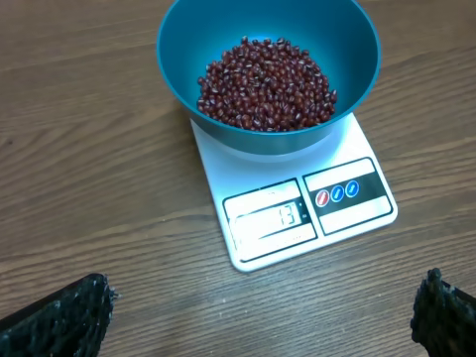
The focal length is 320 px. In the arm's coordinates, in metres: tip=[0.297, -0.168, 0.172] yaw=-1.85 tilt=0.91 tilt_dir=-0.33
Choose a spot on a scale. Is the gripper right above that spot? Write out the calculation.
Scale: at (292, 214)
Going straight down, the gripper lands at: (253, 319)
Offset right in the picture ≈ 0.030 m
Offset up in the picture ≈ 0.081 m
Picture right, in the arm's axes = (cos(yaw), sin(yaw)) = (cos(-1.85), sin(-1.85)) = (-0.276, -0.961)
Picture up, in the arm's axes = (-sin(yaw), cos(yaw)) = (0.961, -0.276)
Move = offset right × picture right + offset up × picture up = 0.030 × (-0.276, -0.961) + 0.081 × (0.961, -0.276) = (0.070, -0.051) m
Target = tip + move = (0.297, -0.168) + (0.070, -0.051) = (0.367, -0.219) m
Distance to move = √(0.070² + (-0.051)²) = 0.087 m
Lined up (within 0.02 m)? 0.087 ≥ 0.02, so no
